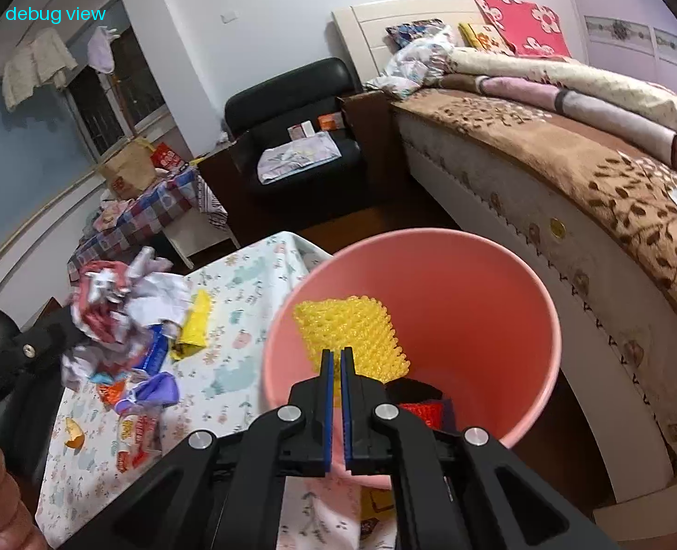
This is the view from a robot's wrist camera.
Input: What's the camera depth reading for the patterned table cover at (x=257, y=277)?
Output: about 36 centimeters
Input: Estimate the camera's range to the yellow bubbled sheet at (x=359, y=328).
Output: about 14 centimeters
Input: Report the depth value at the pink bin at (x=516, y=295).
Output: about 20 centimeters
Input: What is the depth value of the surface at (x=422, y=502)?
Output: about 4 centimeters
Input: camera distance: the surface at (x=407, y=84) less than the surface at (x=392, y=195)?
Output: yes
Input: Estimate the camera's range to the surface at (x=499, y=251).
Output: about 21 centimeters
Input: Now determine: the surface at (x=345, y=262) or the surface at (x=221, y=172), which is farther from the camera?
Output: the surface at (x=221, y=172)
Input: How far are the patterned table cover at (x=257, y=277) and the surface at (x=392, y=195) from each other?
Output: about 110 centimeters
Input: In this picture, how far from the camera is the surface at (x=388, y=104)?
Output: about 106 centimeters
